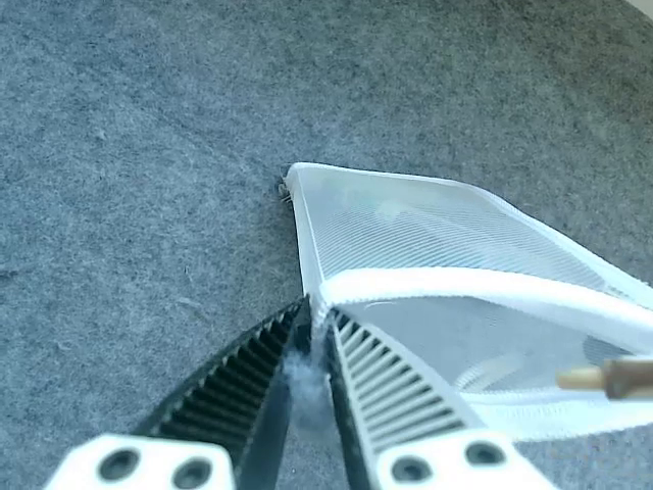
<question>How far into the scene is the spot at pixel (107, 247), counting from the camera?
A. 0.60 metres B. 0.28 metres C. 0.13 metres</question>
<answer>B</answer>
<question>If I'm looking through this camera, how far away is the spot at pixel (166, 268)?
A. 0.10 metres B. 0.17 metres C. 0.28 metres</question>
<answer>C</answer>
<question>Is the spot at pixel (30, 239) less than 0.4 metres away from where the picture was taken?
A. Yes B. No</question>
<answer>A</answer>
